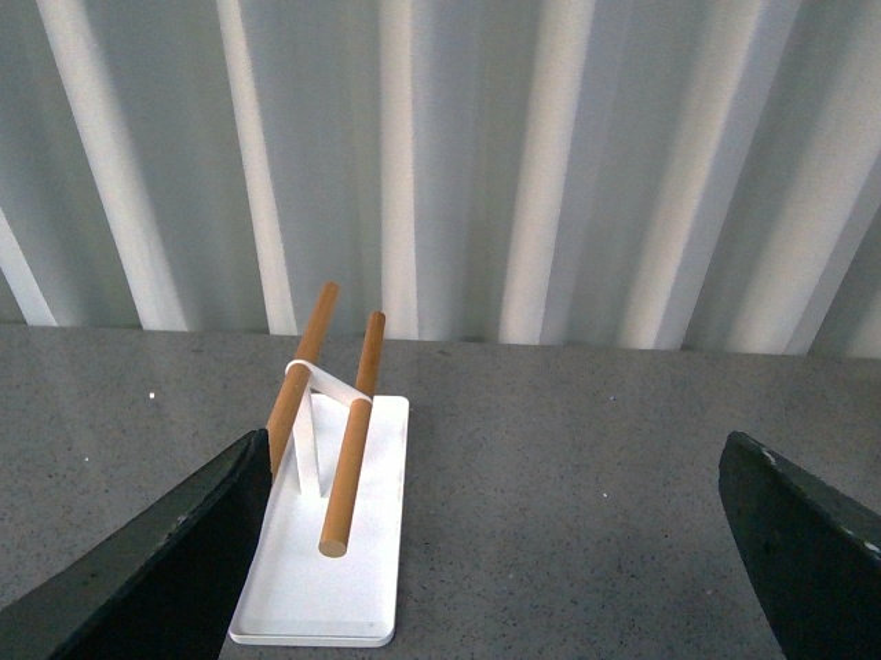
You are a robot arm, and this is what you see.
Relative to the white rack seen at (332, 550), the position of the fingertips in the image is higher.
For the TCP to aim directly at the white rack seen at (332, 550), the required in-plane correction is 6.5 cm to the left and 17.0 cm down.
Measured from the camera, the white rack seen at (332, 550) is 28.6 cm away.
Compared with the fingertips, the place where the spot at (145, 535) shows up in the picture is lower.
